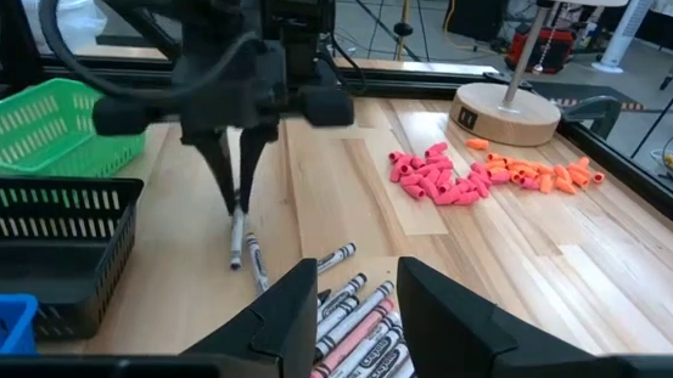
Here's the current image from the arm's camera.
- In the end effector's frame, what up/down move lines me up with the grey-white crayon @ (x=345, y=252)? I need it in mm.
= down 91
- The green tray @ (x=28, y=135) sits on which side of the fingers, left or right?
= left
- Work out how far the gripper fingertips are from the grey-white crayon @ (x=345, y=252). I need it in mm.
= 208
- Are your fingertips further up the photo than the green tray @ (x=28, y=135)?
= no
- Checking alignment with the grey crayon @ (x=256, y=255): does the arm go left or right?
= left
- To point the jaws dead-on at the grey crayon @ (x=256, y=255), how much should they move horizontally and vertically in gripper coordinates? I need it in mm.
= left 64 / down 90
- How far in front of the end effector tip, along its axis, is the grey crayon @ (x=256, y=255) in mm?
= 177
